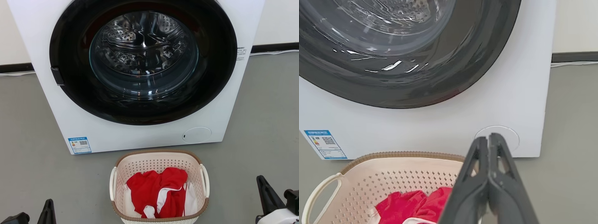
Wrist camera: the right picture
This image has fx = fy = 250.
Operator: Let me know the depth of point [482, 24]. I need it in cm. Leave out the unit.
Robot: 37.6
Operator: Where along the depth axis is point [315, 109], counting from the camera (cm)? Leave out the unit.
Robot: 60.5
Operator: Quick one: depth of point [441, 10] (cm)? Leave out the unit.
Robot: 40.9
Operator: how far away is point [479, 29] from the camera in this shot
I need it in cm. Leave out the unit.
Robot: 38.2
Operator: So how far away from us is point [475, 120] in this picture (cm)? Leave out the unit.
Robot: 55.8
